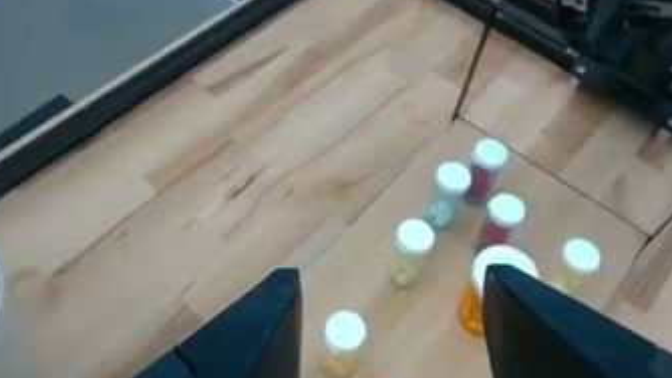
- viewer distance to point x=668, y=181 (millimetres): 647
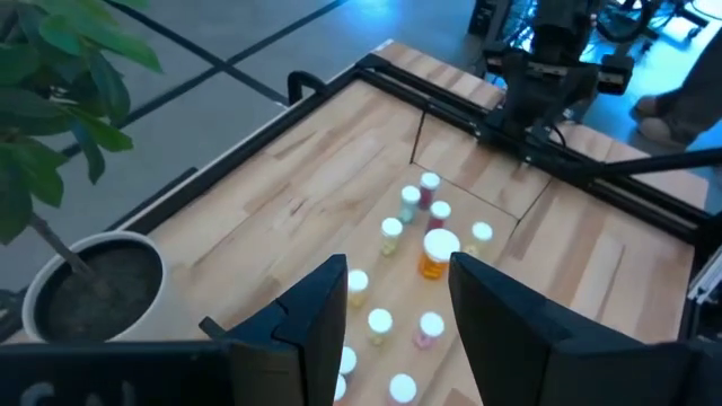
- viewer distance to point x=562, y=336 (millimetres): 59
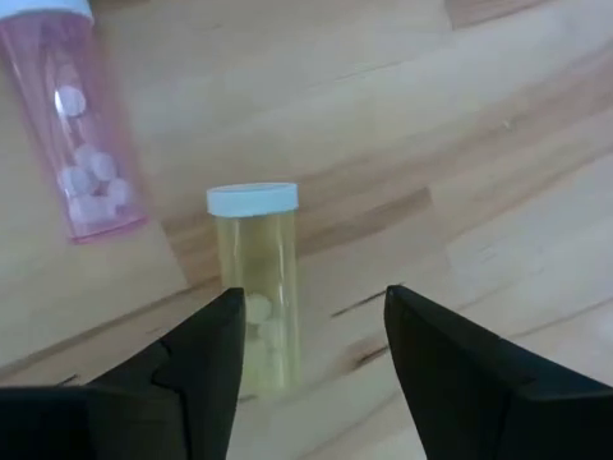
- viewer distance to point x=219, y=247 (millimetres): 135
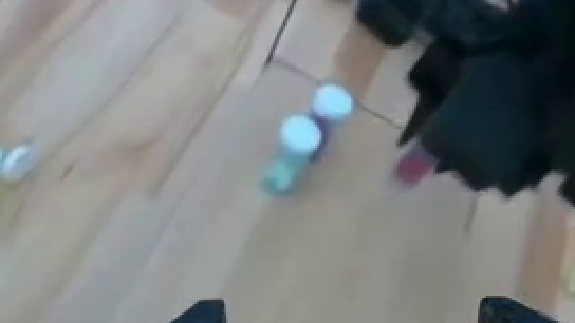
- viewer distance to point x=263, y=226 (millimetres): 476
